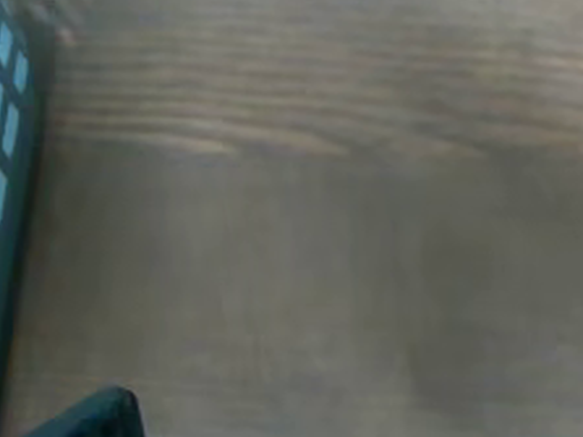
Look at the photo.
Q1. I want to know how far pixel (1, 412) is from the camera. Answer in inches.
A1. Roughly 17.5 in

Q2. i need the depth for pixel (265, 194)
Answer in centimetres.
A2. Roughly 46.5 cm

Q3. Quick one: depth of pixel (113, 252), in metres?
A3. Roughly 0.468 m

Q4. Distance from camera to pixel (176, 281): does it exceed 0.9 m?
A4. No

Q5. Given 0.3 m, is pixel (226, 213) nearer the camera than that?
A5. No

